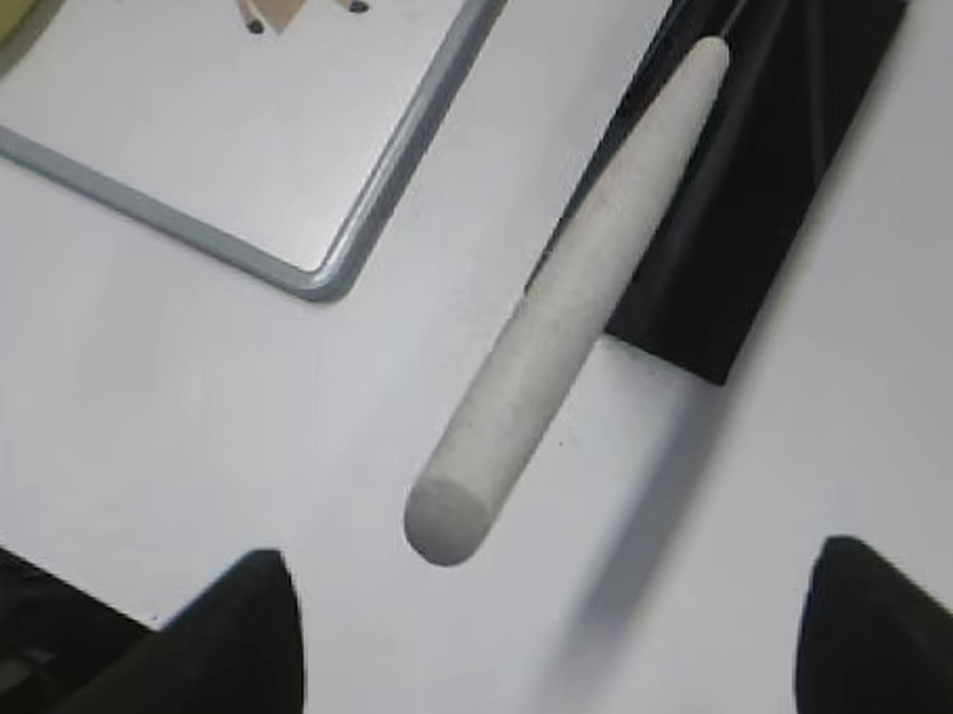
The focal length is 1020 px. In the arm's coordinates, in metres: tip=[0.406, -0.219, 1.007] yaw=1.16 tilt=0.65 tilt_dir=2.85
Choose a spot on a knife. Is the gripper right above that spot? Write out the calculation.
Knife: at (564, 306)
Going straight down, the gripper lands at: (605, 638)
Gap right in the image ~ -0.002 m
Gap up in the image ~ 0.066 m
Image right, in the arm's axes = (cos(yaw), sin(yaw)) = (cos(1.16), sin(1.16)) = (0.399, 0.917)
Image up, in the arm's axes = (-sin(yaw), cos(yaw)) = (-0.917, 0.399)
Move = gap right * image right + gap up * image up = -0.002 * (0.399, 0.917) + 0.066 * (-0.917, 0.399) = (-0.061, 0.025) m
Target = tip + move = (0.406, -0.219) + (-0.061, 0.025) = (0.345, -0.194) m
Distance to move = sqrt((-0.061)**2 + 0.025**2) = 0.066 m
Lined up (within 0.02 m)? 0.066 >= 0.02, so no
